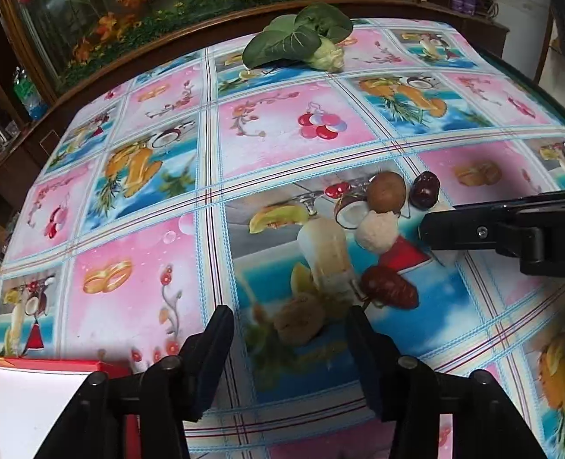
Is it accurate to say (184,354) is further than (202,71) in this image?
No

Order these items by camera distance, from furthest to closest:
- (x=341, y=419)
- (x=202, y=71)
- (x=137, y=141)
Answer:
(x=202, y=71)
(x=137, y=141)
(x=341, y=419)

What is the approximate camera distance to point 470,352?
0.320 ft

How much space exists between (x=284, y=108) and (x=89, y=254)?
21.4 cm

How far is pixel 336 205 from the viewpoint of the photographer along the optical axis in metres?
0.159

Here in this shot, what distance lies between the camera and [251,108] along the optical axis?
24.3 cm

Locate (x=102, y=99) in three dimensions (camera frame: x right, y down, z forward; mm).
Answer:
(-328, -241, 361)

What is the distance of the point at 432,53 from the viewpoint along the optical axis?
0.300 meters

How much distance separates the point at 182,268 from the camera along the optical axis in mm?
153

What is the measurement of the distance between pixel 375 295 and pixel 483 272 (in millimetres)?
69

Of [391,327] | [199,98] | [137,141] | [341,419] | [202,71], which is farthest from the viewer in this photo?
[202,71]

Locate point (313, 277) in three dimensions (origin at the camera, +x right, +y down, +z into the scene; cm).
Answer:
(1.6, 2.5, 13.7)

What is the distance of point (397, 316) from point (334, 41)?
336 millimetres

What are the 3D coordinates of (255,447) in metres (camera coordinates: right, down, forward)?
(-0.014, 0.100, 0.092)

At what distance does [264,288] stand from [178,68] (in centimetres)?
37.8

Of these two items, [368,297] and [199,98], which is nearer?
[368,297]

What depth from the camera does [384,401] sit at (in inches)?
2.38

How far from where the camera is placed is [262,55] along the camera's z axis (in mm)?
277

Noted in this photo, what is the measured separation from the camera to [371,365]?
7.3cm

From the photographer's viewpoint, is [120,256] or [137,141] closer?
[120,256]

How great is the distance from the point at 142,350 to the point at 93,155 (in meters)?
0.267

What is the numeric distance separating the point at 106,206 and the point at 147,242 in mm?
79

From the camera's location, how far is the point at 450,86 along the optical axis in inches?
9.29
